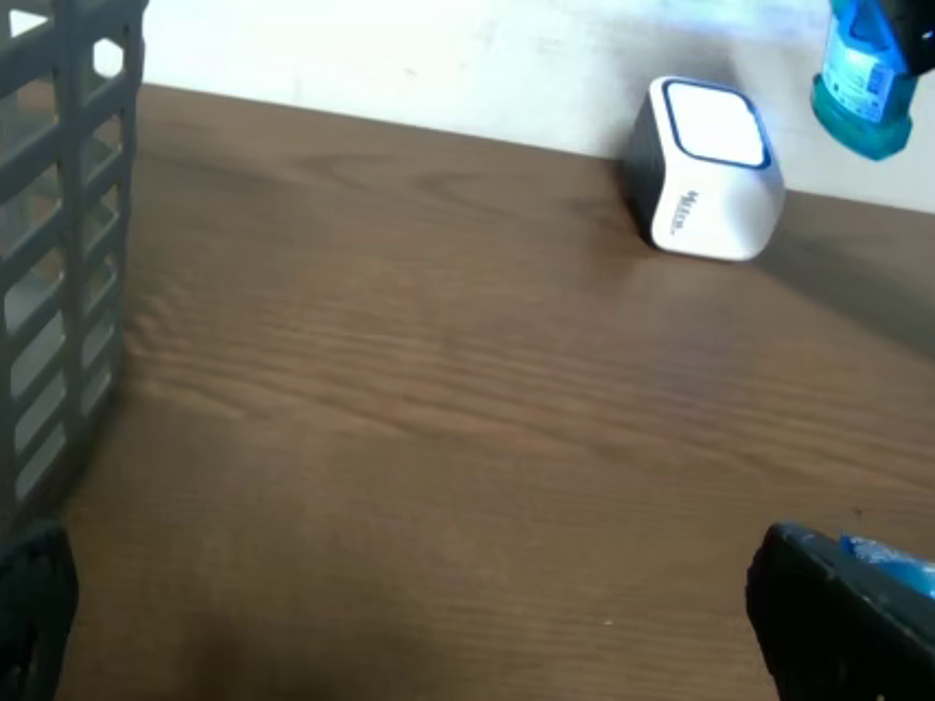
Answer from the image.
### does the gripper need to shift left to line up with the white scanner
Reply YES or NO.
NO

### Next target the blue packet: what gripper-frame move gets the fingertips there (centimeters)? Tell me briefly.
23.9 cm to the right, 2.5 cm up and 32.2 cm forward, gripper frame.

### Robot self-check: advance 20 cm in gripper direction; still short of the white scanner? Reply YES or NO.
YES

